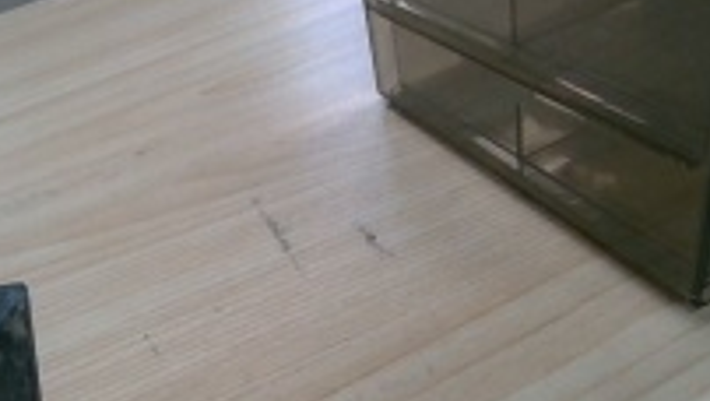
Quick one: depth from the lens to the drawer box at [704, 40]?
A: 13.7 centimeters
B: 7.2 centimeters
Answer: A
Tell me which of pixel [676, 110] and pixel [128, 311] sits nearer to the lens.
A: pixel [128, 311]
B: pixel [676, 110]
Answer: B
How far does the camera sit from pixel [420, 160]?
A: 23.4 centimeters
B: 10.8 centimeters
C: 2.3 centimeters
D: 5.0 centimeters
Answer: A
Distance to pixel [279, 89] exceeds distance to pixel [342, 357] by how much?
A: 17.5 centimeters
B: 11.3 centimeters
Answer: B
